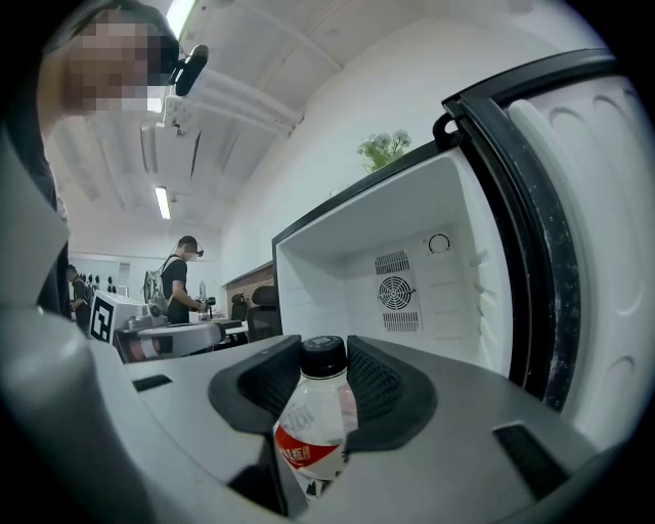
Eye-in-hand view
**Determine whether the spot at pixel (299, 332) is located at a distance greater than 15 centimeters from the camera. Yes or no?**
Yes

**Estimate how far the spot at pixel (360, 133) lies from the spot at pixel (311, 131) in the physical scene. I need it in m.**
Approximately 0.639 meters

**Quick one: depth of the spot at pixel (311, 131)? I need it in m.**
Approximately 1.155 meters

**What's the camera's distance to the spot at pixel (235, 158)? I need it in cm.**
Approximately 196.9 centimeters

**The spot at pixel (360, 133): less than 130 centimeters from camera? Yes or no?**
Yes

